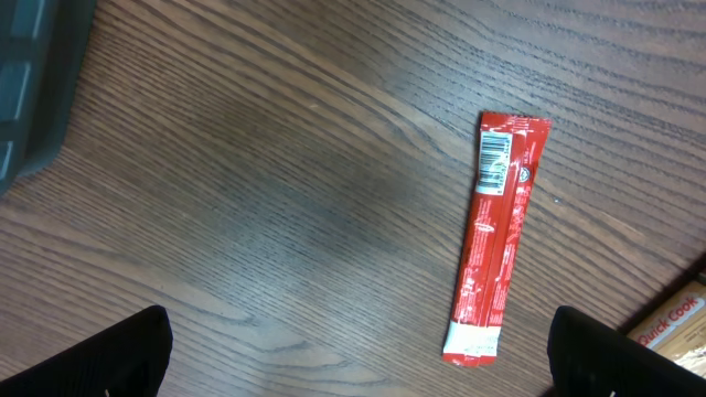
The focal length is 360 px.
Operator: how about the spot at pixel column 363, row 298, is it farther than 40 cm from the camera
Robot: No.
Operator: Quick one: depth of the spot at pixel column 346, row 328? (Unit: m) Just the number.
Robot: 0.234
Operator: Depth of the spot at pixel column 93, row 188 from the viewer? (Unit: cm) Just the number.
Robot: 21.3
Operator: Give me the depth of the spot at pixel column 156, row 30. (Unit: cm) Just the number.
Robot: 18.5
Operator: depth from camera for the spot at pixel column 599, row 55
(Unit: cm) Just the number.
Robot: 17.9
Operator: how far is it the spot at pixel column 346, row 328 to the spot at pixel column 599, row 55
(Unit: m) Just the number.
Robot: 0.210
